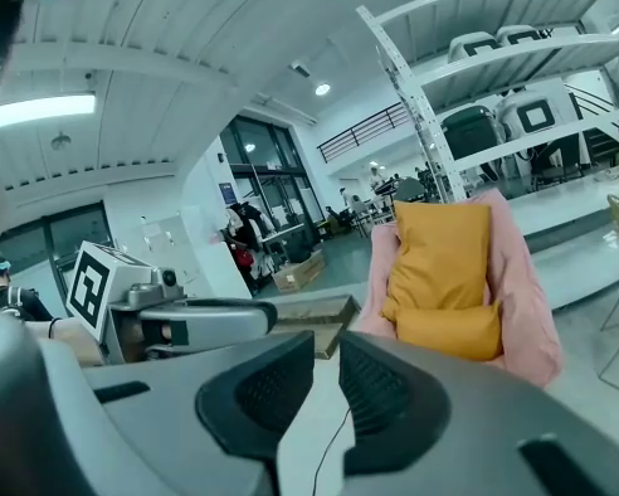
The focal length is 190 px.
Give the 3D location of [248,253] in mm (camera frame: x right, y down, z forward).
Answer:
(-1013, 96, 3114)

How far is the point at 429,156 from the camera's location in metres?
1.07

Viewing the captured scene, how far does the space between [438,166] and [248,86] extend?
6.413ft

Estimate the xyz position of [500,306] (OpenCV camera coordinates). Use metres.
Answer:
(0.571, 0.185, 0.403)

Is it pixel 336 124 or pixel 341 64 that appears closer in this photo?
pixel 341 64

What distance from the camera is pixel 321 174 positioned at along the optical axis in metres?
6.03

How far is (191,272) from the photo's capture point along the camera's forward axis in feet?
7.55

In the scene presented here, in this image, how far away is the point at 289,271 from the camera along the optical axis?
2334 mm

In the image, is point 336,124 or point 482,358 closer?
point 482,358

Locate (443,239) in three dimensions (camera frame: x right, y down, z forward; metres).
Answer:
(0.456, -0.026, 0.560)

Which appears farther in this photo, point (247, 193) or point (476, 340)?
point (247, 193)

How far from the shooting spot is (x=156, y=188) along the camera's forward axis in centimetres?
240.0

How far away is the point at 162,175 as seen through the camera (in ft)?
8.10

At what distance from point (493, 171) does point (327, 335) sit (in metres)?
1.75

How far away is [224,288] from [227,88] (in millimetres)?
2466

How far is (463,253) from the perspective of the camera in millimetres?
521

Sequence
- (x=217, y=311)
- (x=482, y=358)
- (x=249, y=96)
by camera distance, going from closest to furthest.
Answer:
(x=217, y=311)
(x=482, y=358)
(x=249, y=96)

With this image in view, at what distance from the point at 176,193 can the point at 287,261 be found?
6.759 feet

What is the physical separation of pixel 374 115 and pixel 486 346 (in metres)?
6.47

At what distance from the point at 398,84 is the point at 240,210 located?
2.92 m

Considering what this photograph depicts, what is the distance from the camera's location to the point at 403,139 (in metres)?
4.79

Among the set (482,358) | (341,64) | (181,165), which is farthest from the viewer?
(341,64)

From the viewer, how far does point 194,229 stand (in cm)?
255.5
